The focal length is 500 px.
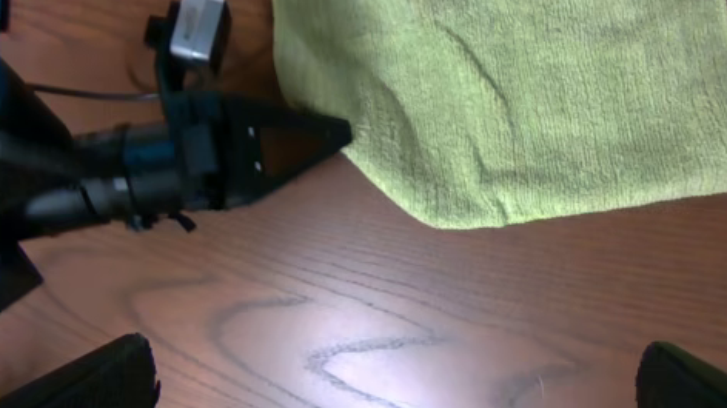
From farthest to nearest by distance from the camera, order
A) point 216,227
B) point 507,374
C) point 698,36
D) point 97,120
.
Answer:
1. point 97,120
2. point 216,227
3. point 507,374
4. point 698,36

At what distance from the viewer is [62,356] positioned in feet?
1.579

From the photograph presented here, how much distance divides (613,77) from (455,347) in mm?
204

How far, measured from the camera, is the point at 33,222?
0.287 meters

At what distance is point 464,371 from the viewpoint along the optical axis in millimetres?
339

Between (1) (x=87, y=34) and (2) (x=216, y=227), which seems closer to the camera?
(2) (x=216, y=227)

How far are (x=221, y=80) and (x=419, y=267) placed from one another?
0.727 feet

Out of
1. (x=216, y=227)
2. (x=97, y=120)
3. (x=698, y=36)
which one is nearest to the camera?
(x=698, y=36)

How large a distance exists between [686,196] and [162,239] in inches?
15.55

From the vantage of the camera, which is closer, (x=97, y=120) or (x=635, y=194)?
(x=635, y=194)

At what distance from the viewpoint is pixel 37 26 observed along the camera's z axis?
1.617ft

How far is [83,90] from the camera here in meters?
0.471

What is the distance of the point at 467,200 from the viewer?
13.26 inches

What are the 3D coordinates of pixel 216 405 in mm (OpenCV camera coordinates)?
(-119, 164, 416)

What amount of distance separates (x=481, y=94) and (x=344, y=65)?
0.347 ft

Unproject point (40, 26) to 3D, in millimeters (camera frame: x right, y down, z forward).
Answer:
(-310, -171, 492)

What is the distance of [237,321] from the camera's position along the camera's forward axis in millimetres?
407

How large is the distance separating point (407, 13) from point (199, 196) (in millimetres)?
194

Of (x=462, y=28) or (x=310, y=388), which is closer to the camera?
(x=462, y=28)

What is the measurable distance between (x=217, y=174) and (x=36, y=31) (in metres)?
0.349

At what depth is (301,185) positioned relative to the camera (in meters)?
0.385

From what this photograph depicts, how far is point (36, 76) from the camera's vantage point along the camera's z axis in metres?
0.494

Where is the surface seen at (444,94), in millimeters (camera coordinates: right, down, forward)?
(56, -76, 342)
